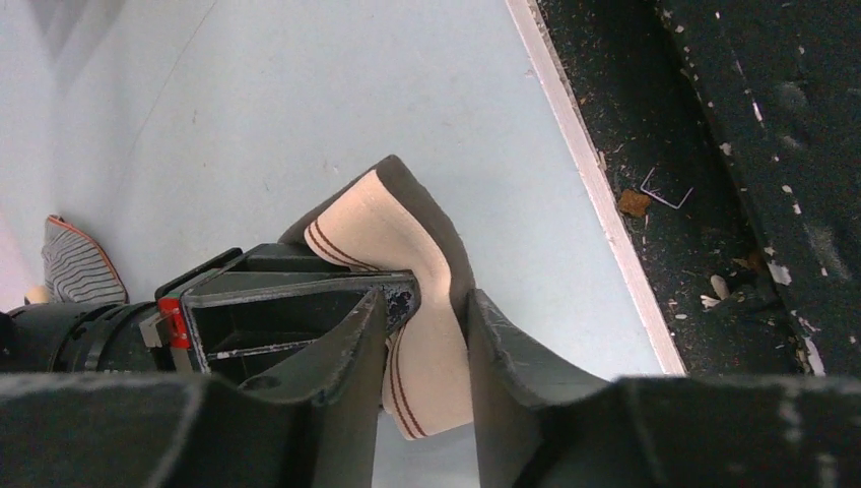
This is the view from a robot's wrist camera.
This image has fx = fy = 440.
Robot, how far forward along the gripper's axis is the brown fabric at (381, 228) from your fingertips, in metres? 0.013
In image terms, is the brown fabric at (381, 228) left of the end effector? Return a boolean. true
